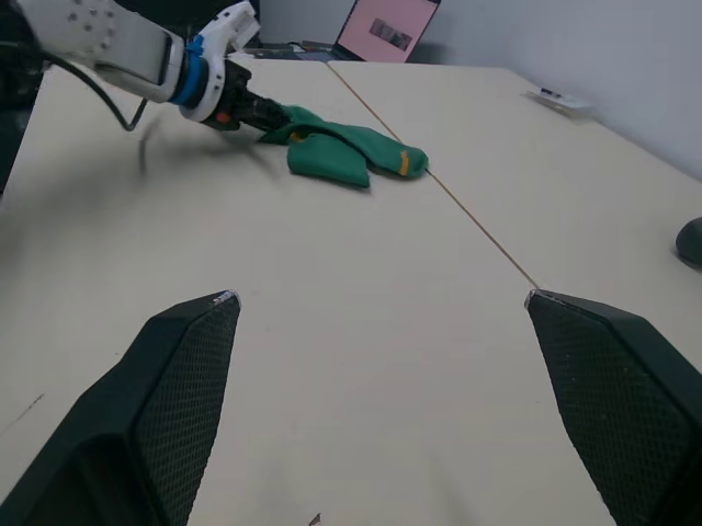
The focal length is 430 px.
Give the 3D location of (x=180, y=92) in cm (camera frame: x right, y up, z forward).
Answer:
(-14.4, 14.2, 36.0)

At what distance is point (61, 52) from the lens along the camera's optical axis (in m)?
0.28

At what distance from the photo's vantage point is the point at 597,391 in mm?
75

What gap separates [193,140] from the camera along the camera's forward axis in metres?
0.42

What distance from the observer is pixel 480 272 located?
34.2 cm

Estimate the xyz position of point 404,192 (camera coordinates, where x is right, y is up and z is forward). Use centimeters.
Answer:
(5.2, 6.7, 41.9)

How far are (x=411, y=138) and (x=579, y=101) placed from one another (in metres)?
0.37

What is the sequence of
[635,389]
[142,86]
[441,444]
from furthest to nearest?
1. [142,86]
2. [441,444]
3. [635,389]

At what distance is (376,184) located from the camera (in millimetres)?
422

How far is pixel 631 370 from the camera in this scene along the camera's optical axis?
0.07m

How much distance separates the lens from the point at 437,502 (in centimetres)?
19.8

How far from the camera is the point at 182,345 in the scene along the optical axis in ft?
0.23

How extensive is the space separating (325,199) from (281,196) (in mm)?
39

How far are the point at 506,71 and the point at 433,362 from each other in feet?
2.42

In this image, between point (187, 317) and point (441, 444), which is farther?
point (441, 444)

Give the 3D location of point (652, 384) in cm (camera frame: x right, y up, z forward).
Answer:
(4.4, -1.8, 6.3)

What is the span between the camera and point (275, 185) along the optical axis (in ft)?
1.27

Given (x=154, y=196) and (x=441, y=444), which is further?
(x=154, y=196)

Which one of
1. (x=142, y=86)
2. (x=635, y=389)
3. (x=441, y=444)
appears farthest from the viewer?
(x=142, y=86)

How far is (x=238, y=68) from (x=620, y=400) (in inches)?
16.17

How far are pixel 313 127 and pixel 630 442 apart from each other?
0.42 metres

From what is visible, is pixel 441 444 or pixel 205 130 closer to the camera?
pixel 441 444

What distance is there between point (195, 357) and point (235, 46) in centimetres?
40.5
